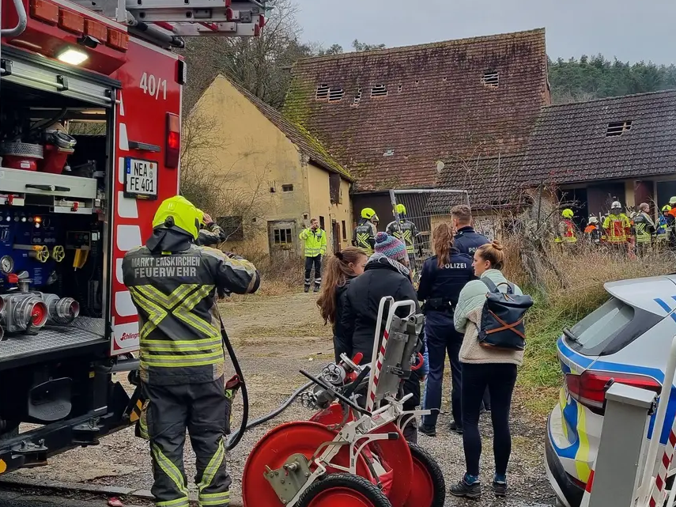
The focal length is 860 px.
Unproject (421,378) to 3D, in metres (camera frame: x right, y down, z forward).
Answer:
(0.67, 0.99, 6.84)

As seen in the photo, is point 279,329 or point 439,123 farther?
point 439,123

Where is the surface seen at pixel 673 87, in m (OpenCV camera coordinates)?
(11.67, -5.78, 29.70)

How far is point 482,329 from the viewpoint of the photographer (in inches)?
225

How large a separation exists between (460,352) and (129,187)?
2.50m

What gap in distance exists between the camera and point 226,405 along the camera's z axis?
5330 millimetres

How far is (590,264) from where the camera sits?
38.5 ft

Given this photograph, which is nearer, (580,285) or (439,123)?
(580,285)

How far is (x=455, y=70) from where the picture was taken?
33.0 m

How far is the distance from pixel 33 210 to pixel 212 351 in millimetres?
1505

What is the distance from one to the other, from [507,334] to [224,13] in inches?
113

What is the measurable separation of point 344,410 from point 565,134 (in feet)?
79.0

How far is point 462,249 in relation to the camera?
24.8ft

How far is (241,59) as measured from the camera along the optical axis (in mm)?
35558

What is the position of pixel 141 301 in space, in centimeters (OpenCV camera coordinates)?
(-118, 29, 518)

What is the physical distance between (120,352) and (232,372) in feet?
16.5

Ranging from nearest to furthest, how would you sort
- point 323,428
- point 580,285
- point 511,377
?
point 323,428, point 511,377, point 580,285

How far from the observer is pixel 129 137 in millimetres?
5694

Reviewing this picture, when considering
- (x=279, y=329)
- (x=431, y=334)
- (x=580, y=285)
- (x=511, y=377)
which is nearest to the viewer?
(x=511, y=377)

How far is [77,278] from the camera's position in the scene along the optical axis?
5893 mm

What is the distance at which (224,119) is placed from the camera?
27775 millimetres

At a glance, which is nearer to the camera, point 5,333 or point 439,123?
point 5,333

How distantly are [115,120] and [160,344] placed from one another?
150 centimetres
